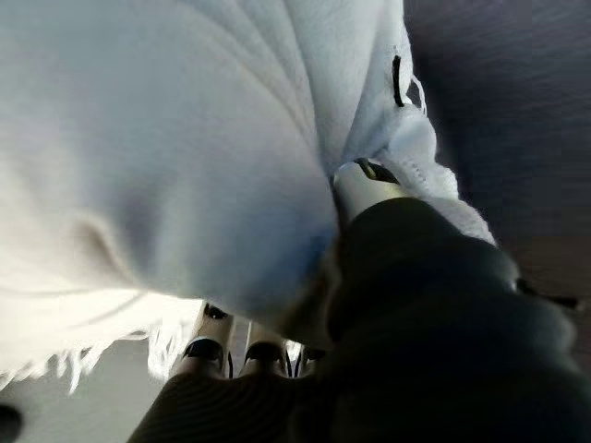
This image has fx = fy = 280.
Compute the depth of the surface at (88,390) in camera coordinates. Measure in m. The depth is 0.326m.
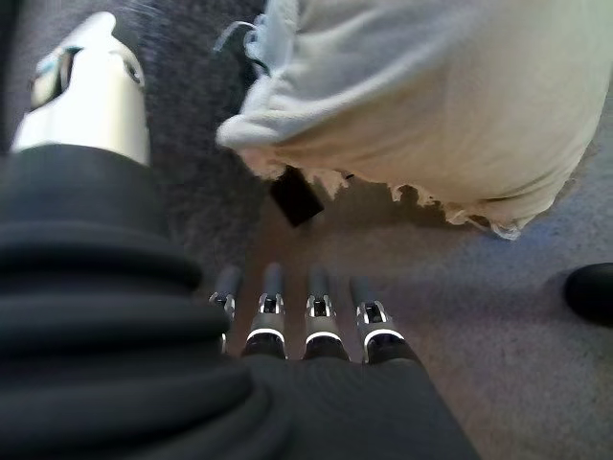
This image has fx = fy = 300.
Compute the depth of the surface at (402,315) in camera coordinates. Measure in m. The depth is 0.318m.
